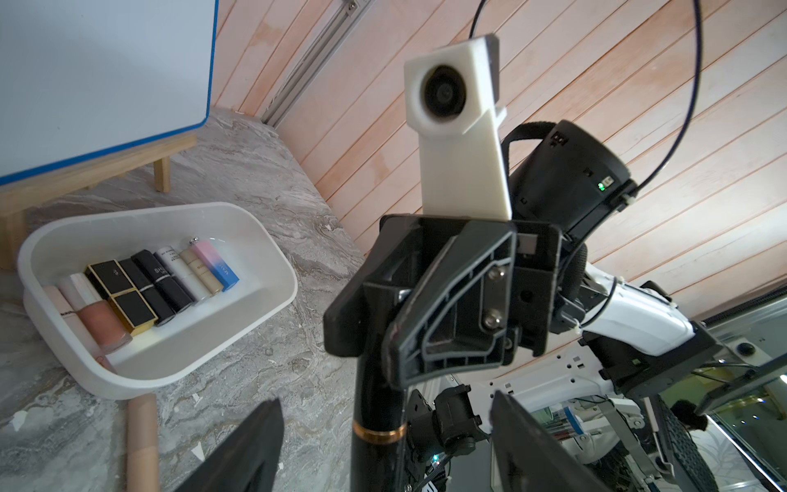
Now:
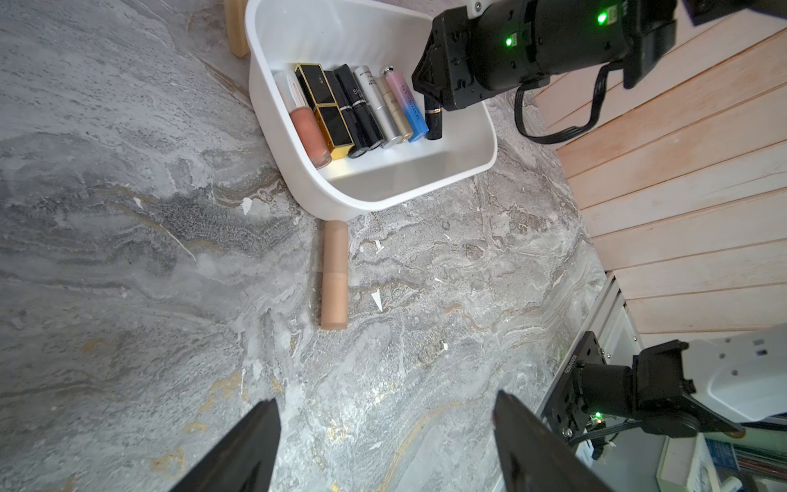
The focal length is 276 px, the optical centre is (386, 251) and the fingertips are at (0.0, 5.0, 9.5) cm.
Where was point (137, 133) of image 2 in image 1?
out of view
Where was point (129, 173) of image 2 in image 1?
out of view
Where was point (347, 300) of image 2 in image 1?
[159, 471]
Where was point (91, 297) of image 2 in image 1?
out of view
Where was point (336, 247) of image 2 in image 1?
[142, 422]
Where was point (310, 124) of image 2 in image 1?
[104, 314]
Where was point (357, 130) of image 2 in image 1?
[162, 302]
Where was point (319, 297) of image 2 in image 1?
[124, 482]
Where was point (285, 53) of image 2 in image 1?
[72, 263]
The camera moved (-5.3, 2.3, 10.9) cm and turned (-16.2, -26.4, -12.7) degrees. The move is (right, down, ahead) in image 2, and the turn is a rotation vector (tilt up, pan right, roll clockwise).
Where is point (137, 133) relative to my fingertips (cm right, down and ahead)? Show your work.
Match in image 1: out of view, so can't triangulate
Estimated depth ≈ 17.8 cm
Right of the camera ≈ -16.1 cm
Down from the camera ≈ -7.2 cm
From the fingertips = (right, down, depth) - fingertips = (-16.1, -7.2, 17.8) - (0.0, 5.0, 9.5) = (-16.1, -12.2, 8.3) cm
Would closing now pinch that exact spot? no
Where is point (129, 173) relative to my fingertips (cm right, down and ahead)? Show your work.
Match in image 1: out of view, so can't triangulate
Estimated depth ≈ 17.1 cm
Right of the camera ≈ -15.9 cm
Down from the camera ≈ -4.6 cm
From the fingertips = (right, down, depth) - fingertips = (-15.9, -4.6, 17.1) - (0.0, 5.0, 9.5) = (-15.9, -9.6, 7.6) cm
Would closing now pinch that exact spot? no
